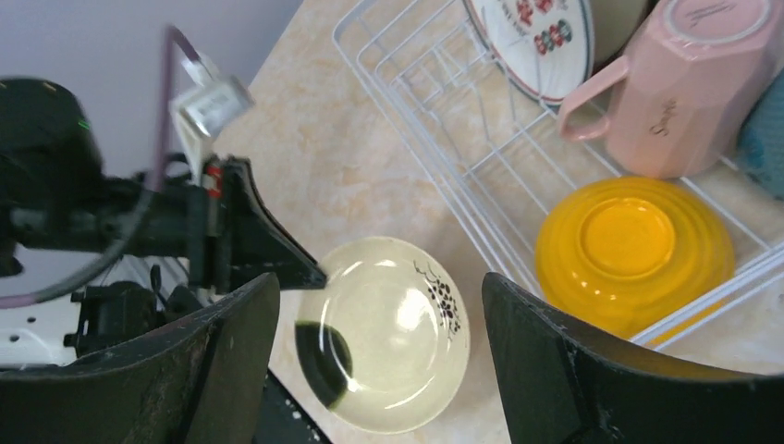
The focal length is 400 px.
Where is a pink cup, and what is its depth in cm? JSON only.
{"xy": [690, 76], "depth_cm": 21.9}
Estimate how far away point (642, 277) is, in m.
0.24
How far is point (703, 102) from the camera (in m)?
0.23
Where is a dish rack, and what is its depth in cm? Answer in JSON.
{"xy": [502, 166], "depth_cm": 39.8}
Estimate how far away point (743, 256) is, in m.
0.28
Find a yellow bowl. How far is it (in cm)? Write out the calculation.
Location: (635, 254)
Edges: (589, 185), (666, 315)
Size in the image = √((666 − 589)² + (315 − 185)²) = 151 px
Real size ≈ 10.2 cm
Distance from the camera = focal length × real size ÷ size in the image = 400 × 10.2 ÷ 151 = 27.0 cm
